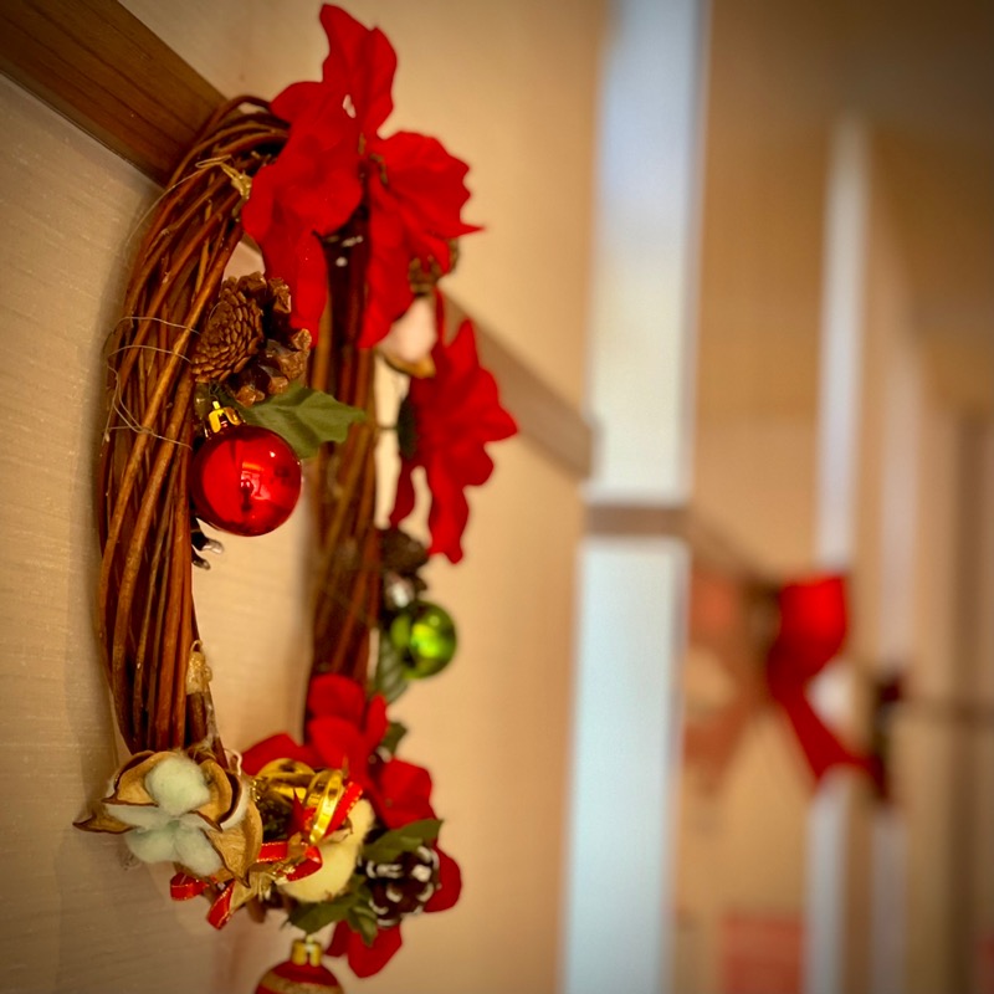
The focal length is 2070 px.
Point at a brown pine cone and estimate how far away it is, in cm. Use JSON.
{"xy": [252, 341], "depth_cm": 69.2}
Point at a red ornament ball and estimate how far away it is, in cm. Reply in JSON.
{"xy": [245, 480], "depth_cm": 68.8}
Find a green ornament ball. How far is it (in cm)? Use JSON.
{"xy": [424, 639], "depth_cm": 85.7}
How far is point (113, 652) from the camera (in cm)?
68.5
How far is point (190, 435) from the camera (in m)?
0.696
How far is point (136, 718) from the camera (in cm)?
68.8
